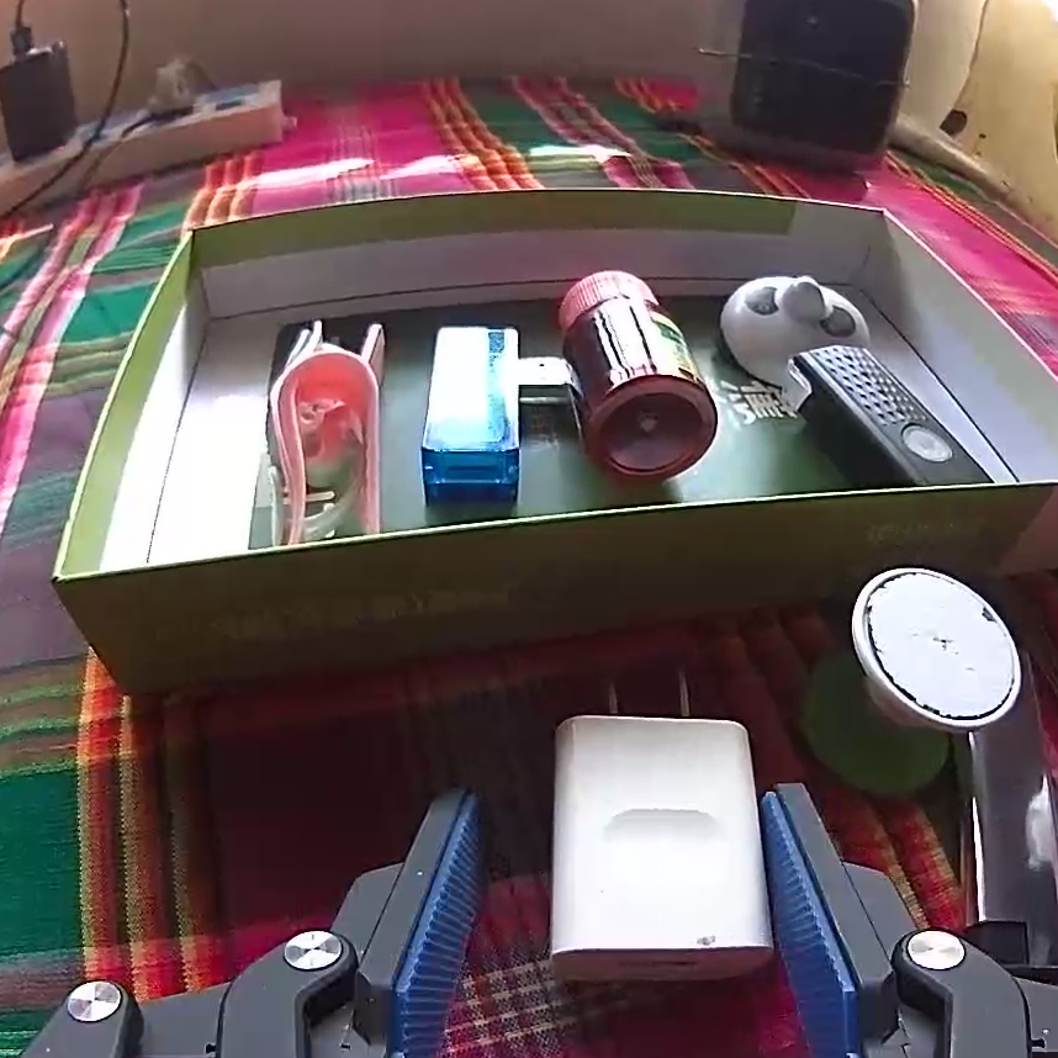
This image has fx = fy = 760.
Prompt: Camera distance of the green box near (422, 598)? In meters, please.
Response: 0.129 m.

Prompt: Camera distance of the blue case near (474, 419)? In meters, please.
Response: 0.166 m.

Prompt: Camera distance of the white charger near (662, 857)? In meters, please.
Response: 0.107 m.

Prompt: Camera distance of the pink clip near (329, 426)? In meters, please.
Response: 0.143 m.

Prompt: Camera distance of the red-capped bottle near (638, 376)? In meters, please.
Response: 0.158 m.

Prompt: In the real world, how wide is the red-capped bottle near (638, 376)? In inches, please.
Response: 1.1 in.

